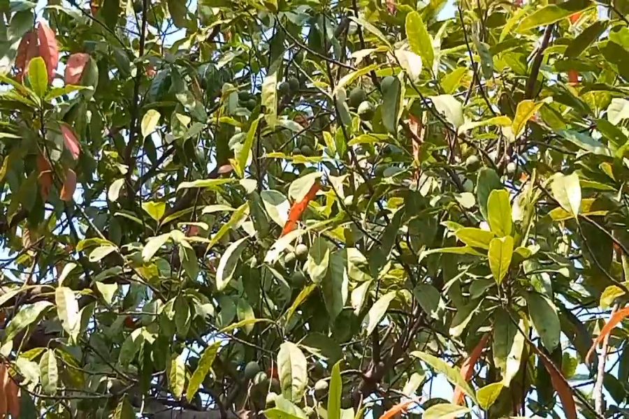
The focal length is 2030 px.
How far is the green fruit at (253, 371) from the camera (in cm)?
390.6
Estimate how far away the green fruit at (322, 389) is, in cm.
377.4
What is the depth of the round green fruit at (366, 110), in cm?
391.3
